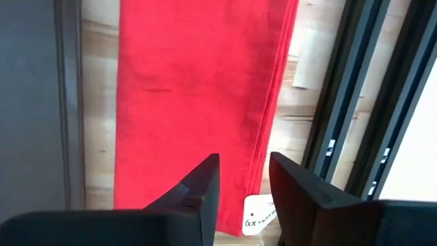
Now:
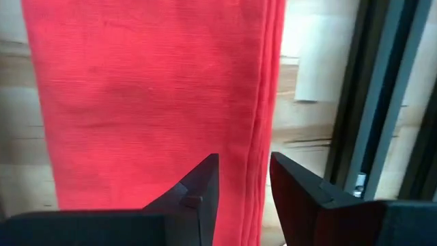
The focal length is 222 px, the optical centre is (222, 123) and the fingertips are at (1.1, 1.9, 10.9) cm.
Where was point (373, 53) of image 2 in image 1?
[345, 59]
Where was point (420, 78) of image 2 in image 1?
[372, 79]
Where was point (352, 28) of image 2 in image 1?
[334, 41]
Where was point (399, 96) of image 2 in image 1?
[358, 90]
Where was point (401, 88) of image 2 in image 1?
[360, 85]
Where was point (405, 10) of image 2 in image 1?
[365, 34]
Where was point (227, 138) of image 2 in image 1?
[245, 108]
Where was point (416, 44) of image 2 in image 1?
[370, 56]
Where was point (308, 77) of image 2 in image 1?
[302, 71]
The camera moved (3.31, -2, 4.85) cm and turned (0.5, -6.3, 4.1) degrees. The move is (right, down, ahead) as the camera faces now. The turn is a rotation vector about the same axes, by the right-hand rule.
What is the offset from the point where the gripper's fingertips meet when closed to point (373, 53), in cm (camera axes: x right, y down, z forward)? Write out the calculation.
Same point in image 1: (345, 59)
Lens distortion: small
With the camera's turn undone = (345, 59) rotated by (-0.5, 6.3, -4.1) degrees = (373, 47)
Disparity in y = 47 - 53 = -6 px, too small to triangulate
Depth by eye: about 10.4 cm
Right of the camera = (x - centre x) * depth / focal length = (373 - 222) * 10.4 / 222 = 7.1 cm
Down from the camera = (y - centre y) * depth / focal length = (53 - 123) * 10.4 / 222 = -3.3 cm
Offset = (right, down, depth) - fingertips = (7.1, -3.3, 10.4) - (1.1, 1.9, 10.9) = (6.0, -5.2, -0.5) cm
Between the fingers? no
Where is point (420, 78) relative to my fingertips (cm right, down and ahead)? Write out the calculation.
Same point in image 1: (372, 79)
Lens distortion: small, but the shift is too small to rely on once the turn is undone
Depth by eye: about 12.3 cm
Right of the camera = (x - centre x) * depth / focal length = (420 - 222) * 12.3 / 222 = 11.0 cm
Down from the camera = (y - centre y) * depth / focal length = (78 - 123) * 12.3 / 222 = -2.5 cm
Offset = (right, down, depth) - fingertips = (11.0, -2.5, 12.3) - (1.1, 1.9, 10.9) = (9.9, -4.4, 1.4) cm
Between the fingers? no
